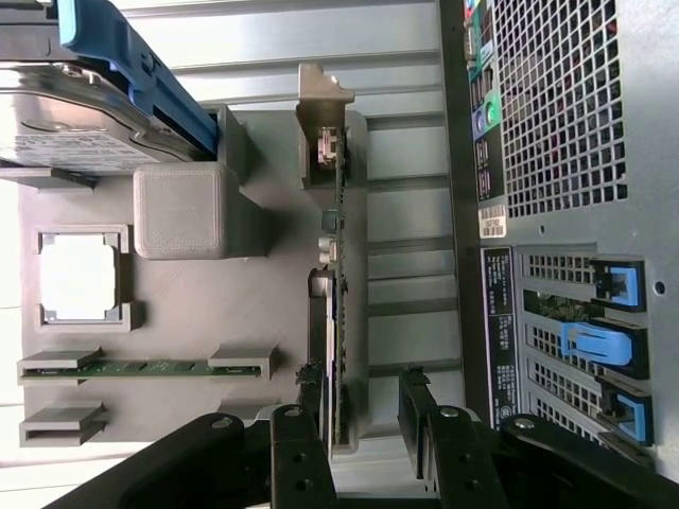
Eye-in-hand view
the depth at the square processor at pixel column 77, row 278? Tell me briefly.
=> Close to 24.5 centimetres.
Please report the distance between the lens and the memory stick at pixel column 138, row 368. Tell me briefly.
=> Looks like 24.6 centimetres.
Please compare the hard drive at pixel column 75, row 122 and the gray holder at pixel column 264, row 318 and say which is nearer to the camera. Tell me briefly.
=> The hard drive, I think.
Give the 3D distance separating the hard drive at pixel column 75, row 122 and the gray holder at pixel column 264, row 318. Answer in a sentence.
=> It comes to 15.2 centimetres.
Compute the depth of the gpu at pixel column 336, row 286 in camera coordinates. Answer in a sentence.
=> I'd say 19.1 centimetres.
